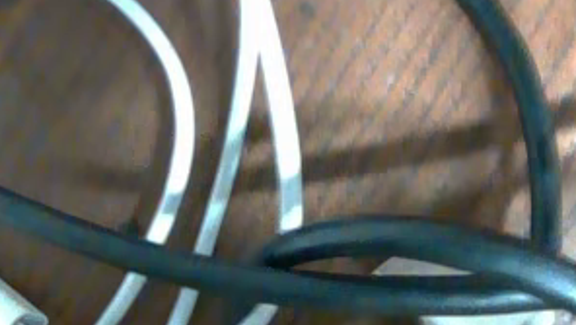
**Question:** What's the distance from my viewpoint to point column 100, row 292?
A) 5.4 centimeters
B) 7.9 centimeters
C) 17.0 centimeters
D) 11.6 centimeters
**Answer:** D

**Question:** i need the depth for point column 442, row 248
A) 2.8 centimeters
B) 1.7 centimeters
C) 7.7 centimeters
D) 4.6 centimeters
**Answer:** C

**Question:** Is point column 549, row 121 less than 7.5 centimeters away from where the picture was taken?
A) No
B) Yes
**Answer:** A

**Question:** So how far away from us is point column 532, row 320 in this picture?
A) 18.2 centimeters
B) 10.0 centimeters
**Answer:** B

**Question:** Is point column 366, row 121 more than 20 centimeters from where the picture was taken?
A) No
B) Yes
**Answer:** A

